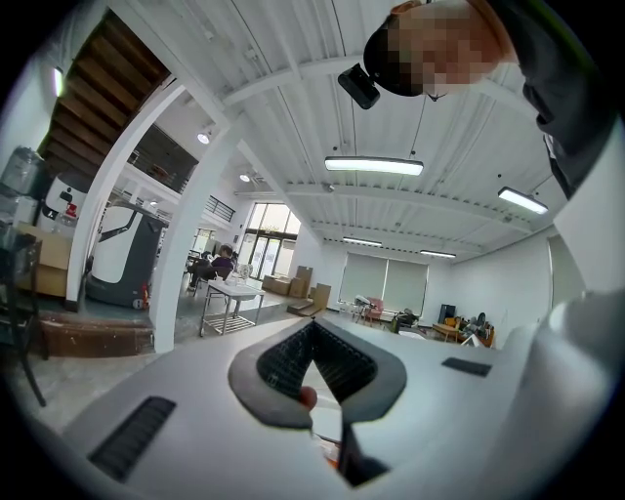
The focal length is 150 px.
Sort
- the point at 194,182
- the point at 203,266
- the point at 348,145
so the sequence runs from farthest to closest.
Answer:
the point at 203,266 > the point at 348,145 > the point at 194,182

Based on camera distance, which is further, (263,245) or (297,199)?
(263,245)

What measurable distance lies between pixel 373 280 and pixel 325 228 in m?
2.420

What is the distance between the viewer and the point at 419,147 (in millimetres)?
1352

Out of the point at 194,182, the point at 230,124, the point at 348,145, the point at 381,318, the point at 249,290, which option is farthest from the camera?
the point at 381,318

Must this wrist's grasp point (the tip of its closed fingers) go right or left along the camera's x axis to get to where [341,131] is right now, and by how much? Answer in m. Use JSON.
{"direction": "right", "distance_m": 0.348}

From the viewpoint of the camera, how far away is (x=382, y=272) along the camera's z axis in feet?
15.329

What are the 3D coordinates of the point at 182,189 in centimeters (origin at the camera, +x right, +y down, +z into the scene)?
(-568.0, -247.9, 499.6)

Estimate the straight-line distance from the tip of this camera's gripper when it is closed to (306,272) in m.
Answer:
5.297

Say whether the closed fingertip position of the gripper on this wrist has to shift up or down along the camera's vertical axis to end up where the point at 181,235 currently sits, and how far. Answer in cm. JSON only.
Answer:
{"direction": "up", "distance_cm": 15.2}

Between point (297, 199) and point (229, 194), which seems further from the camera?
point (229, 194)

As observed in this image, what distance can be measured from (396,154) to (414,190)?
33.07 inches

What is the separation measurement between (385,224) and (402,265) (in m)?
1.963

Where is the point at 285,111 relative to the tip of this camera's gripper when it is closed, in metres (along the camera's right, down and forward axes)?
(-0.309, -1.617, 1.233)

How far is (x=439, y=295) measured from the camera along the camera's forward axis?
3946 mm

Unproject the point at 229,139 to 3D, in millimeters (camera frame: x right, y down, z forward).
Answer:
(-956, -1258, 1370)

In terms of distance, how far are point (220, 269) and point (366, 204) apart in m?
3.047

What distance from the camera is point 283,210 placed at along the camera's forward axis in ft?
17.961

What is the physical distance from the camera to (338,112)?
1261 mm

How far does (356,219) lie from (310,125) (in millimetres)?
2657

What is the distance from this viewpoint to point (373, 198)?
2.323m

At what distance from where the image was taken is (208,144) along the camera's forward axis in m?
4.289

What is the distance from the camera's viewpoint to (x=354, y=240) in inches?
172.36

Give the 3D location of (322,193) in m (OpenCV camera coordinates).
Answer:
(0.202, -0.958, 2.592)

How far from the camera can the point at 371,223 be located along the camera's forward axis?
3.733m

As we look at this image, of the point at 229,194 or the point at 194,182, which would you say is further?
the point at 229,194

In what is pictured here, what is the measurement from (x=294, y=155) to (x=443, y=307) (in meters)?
6.102
